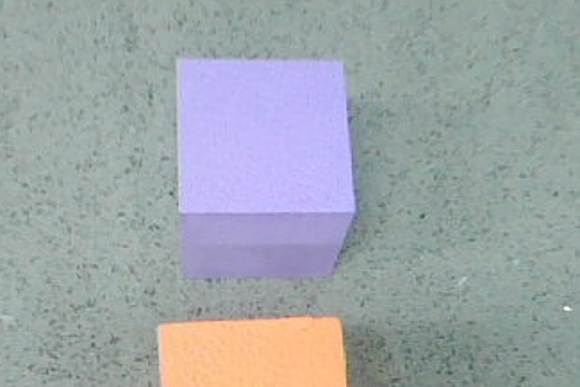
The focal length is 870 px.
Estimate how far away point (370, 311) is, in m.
0.351
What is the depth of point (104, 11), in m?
0.390
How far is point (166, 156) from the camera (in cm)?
36.8
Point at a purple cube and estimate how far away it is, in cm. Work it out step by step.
Location: (263, 123)
Edge pixels: (266, 61), (266, 275)
Size in the image = 275 - 61 = 214 px
True size ≈ 8.1 cm
Depth = focal length × true size / size in the image = 870 × 8.1 / 214 = 32.9 cm
